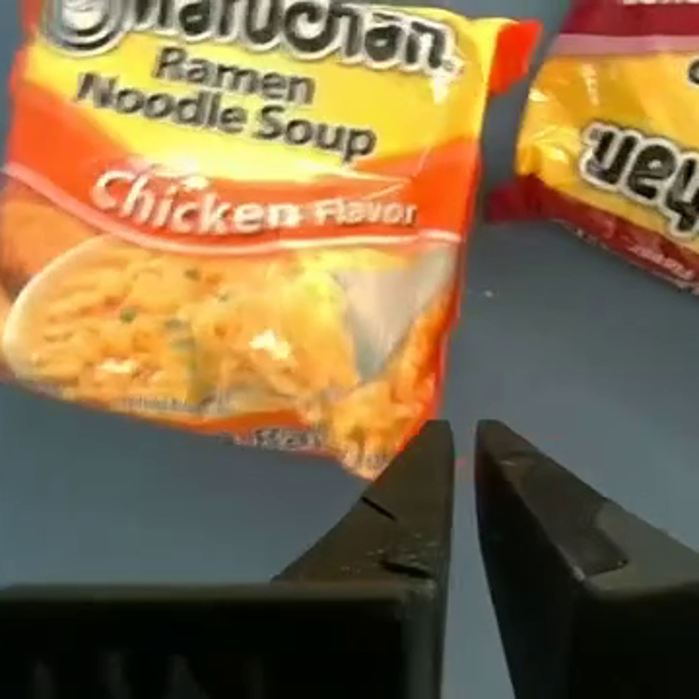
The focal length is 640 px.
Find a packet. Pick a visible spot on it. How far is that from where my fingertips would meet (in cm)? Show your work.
Where the fingertips would meet: pixel (476, 453), depth ≈ 10.9 cm
Packet: pixel (210, 290), depth ≈ 13.9 cm
Ahead = object depth - fingertip depth = 13.9 - 10.9 = 3.0 cm
Right of the fingertips ≈ -5.5 cm
Down from the fingertips ≈ -3.1 cm
Total distance = sqrt(ahead^2 + right^2 + down^2) = sqrt(3.0^2 + (-5.5)^2 + (-3.1)^2) = 7.0 cm
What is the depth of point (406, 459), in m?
0.088
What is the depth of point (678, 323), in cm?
16.5
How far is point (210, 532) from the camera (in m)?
0.170
